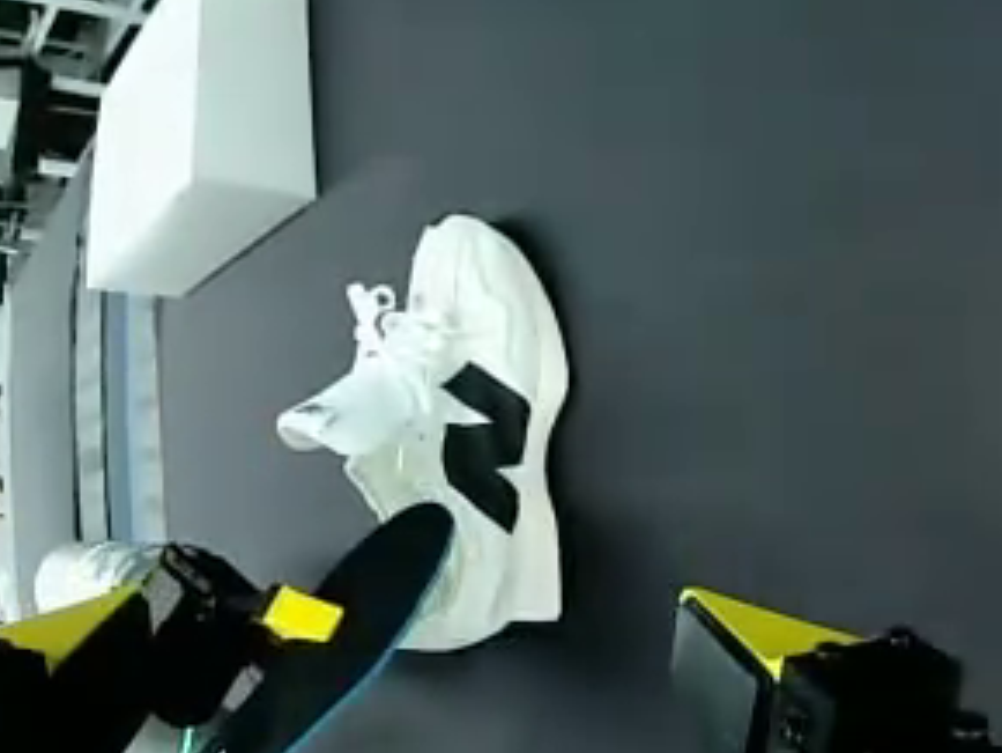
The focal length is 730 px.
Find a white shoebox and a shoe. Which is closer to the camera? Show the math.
White shoebox: pixel (206, 157), depth ≈ 64.8 cm
Shoe: pixel (445, 411), depth ≈ 44.3 cm
Depths: 44.3 < 64.8
Closer: shoe
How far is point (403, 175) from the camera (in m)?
0.620
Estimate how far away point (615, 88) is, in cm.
45.2
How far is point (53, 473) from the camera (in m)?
1.712
